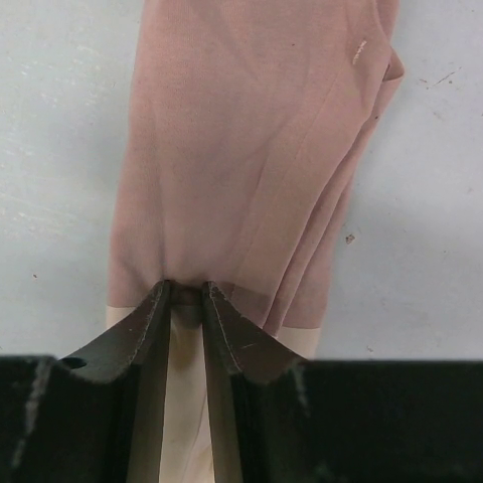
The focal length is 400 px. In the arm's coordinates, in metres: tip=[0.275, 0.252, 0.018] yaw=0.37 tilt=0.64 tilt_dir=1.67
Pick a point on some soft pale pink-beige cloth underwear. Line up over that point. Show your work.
Soft pale pink-beige cloth underwear: at (260, 100)
Where the gripper would land: (184, 288)
Gap right in the picture ≈ 0.026 m
Gap up in the picture ≈ 0.068 m
Picture right, in the arm's axes = (cos(yaw), sin(yaw)) = (cos(0.37), sin(0.37)) = (0.932, 0.362)
Picture up, in the arm's axes = (-sin(yaw), cos(yaw)) = (-0.362, 0.932)
Move = gap right × picture right + gap up × picture up = 0.026 × (0.932, 0.362) + 0.068 × (-0.362, 0.932) = (0.000, 0.073) m
New position = tip + move = (0.275, 0.252) + (0.000, 0.073) = (0.275, 0.325) m
Length of the move = √(0.000² + 0.073²) = 0.073 m
Lined up before the move (within 0.02 m)? 0.073 ≥ 0.02, so no
